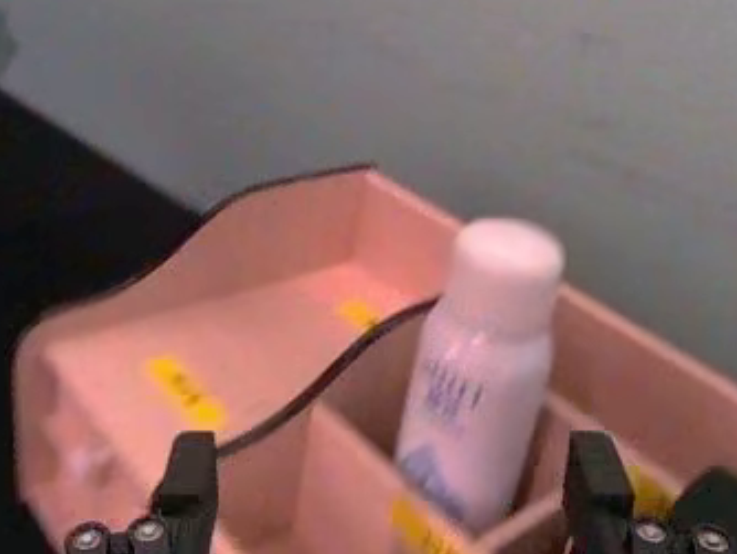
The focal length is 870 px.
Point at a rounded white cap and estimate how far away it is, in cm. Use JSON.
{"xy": [506, 261], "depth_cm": 26.3}
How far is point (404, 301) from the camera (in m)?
0.443
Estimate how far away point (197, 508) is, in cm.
14.4
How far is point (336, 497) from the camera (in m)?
0.318
